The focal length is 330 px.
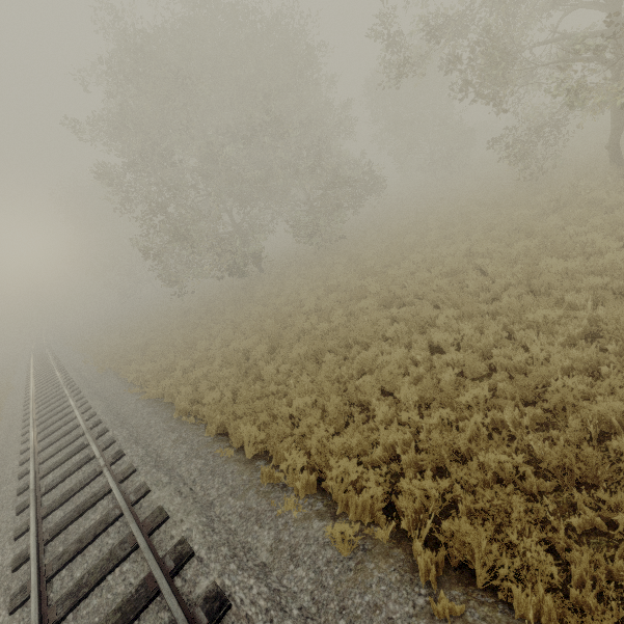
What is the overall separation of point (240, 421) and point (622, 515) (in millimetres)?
7294

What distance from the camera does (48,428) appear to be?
1374 centimetres

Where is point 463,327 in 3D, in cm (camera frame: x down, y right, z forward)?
(37, 366, 793)

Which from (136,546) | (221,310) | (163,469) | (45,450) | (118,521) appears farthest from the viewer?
(221,310)

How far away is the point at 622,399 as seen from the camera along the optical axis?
191 inches

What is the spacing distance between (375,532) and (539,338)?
504cm

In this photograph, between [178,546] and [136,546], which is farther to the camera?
[136,546]

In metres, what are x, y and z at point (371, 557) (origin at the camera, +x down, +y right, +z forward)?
(3.09, 0.75, 4.23)

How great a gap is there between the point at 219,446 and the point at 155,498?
5.14 feet

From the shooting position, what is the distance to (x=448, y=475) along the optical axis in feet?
17.3

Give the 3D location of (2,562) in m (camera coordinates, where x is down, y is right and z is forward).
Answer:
(5.18, -6.41, 7.13)

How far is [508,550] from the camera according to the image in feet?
12.4

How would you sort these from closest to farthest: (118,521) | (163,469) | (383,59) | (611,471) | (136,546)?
(611,471) → (136,546) → (118,521) → (163,469) → (383,59)

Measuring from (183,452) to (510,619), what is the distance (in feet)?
23.1

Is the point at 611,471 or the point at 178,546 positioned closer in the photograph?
the point at 611,471

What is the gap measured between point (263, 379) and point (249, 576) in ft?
21.8

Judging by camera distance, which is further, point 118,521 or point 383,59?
point 383,59

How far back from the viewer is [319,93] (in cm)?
2511

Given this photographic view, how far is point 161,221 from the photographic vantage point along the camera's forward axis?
18.8 metres

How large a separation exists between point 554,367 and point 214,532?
646 centimetres

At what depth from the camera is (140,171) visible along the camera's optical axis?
1865 cm

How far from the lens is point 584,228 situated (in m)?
9.82

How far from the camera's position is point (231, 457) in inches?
287
